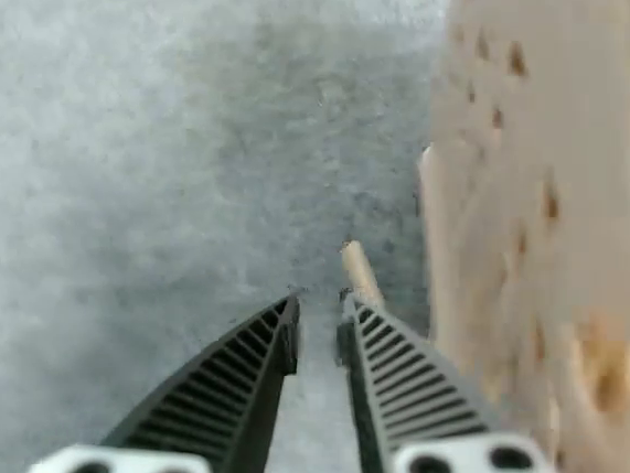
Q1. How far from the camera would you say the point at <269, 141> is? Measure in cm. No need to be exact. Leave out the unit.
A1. 23

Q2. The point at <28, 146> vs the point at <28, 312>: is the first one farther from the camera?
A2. Yes

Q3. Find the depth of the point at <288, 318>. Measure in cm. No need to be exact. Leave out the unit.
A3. 12

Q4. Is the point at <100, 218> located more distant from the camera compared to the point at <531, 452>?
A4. Yes

